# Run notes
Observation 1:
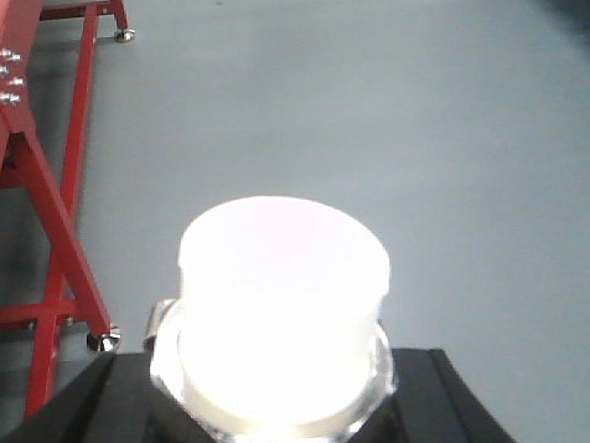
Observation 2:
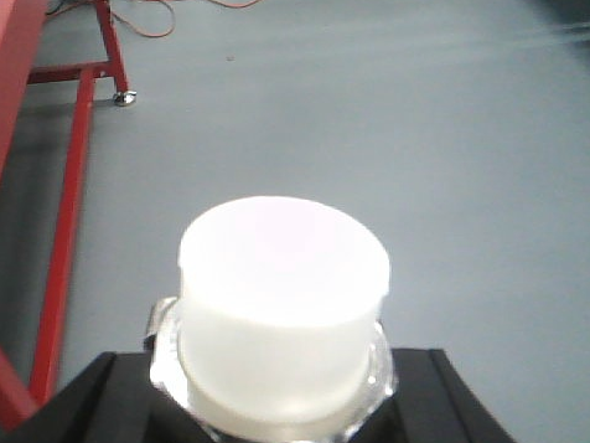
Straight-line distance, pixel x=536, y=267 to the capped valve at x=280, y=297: 1.5 m.
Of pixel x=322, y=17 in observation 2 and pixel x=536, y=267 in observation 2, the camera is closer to pixel x=536, y=267 in observation 2.
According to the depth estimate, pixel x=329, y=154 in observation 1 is 1.8 m from the camera.
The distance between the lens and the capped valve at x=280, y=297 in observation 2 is 0.1 m.
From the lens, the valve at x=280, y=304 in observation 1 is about 0.1 m away.
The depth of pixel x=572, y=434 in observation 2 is 1.2 m.
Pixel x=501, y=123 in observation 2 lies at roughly 1.9 m from the camera.
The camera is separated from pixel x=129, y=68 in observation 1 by 2.1 m.
